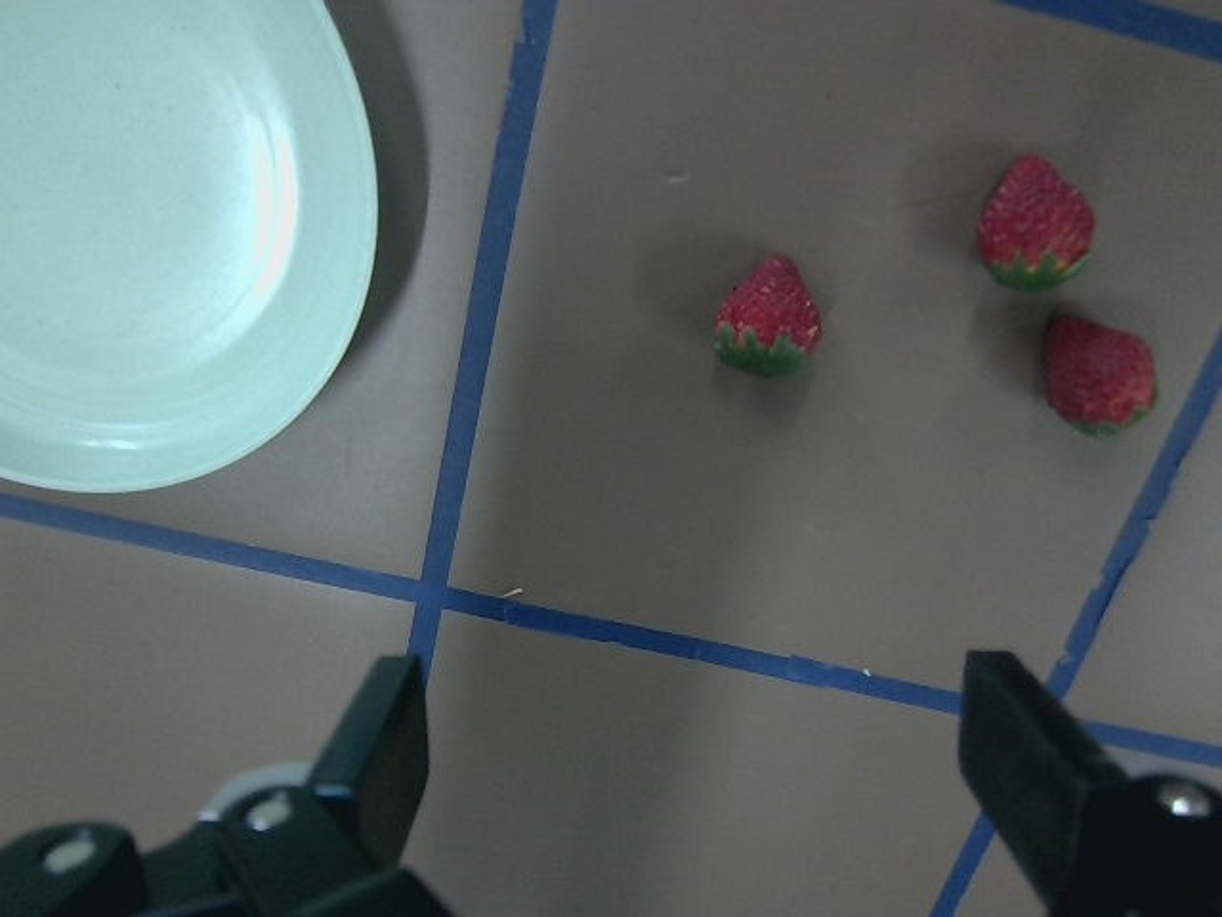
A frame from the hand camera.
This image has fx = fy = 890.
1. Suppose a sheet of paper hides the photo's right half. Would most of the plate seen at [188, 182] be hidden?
No.
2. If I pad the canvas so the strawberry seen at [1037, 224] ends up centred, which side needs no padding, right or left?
Left.
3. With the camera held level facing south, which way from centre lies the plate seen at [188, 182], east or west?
East.
